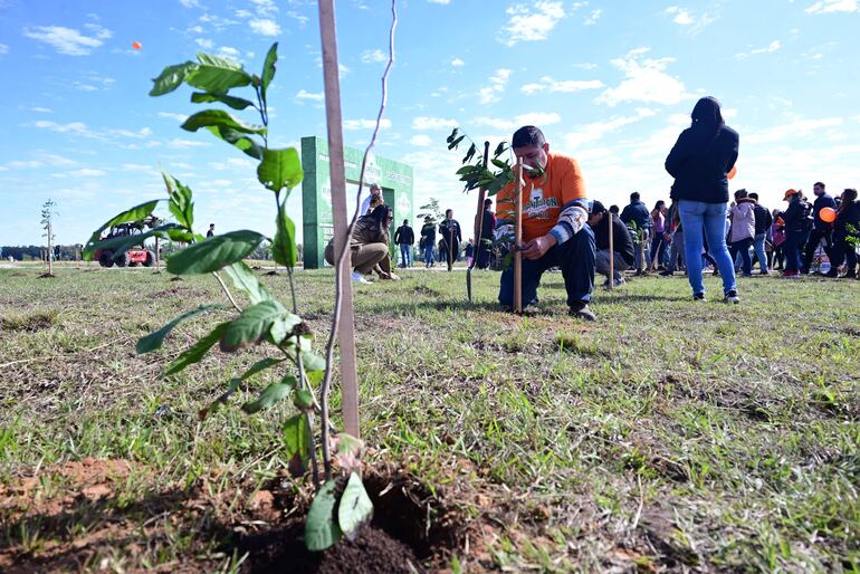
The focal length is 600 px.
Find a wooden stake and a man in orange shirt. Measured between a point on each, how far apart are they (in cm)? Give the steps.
Wooden stake: at (518, 237), depth ≈ 417.8 cm
Man in orange shirt: at (547, 223), depth ≈ 437.6 cm
Offset across the image ≈ 26.6 cm
Depth offset = 437.6 - 417.8 = 19.8 cm
Total distance = sqrt(offset across the image^2 + depth offset^2) = sqrt(26.6^2 + 19.8^2) = 33.2 cm
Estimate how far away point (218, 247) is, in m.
1.60
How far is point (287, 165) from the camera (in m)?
1.61
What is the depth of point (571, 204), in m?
4.15
